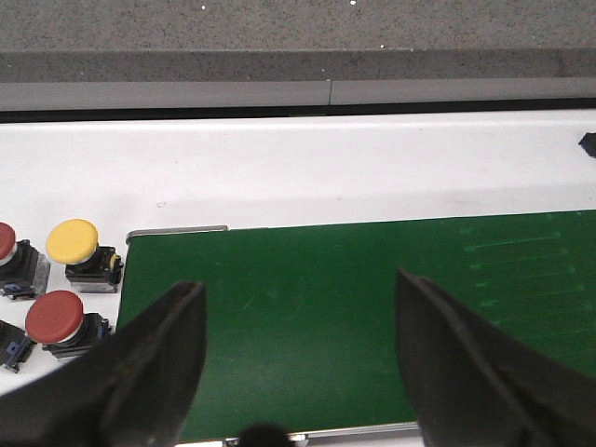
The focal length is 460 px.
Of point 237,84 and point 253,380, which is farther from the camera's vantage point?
point 237,84

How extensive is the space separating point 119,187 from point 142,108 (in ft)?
0.344

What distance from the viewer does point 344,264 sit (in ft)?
1.147

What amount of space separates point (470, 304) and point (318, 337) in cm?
11.4

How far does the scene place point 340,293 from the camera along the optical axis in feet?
1.105

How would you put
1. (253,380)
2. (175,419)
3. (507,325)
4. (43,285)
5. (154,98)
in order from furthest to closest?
(154,98), (43,285), (507,325), (253,380), (175,419)

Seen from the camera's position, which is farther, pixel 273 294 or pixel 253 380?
pixel 273 294

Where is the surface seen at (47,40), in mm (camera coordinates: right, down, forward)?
(-242, -156, 444)

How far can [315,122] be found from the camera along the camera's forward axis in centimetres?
52.1

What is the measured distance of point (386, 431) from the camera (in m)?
0.292

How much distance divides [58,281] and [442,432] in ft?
1.311

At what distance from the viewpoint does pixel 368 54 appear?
451 millimetres

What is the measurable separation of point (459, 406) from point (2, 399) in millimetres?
74

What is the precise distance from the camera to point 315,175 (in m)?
0.479

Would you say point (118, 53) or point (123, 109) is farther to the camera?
point (123, 109)

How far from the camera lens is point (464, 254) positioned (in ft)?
1.165

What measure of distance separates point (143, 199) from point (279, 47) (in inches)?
7.95

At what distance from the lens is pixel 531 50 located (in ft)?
1.490

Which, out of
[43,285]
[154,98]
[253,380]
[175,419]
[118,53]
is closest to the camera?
[175,419]

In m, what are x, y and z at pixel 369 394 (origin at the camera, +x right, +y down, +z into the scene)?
(0.046, 0.125, 0.299)

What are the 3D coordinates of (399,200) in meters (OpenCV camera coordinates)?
(0.103, -0.002, 0.463)

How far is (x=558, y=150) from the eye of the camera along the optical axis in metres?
0.502

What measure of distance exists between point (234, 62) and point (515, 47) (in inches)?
10.90
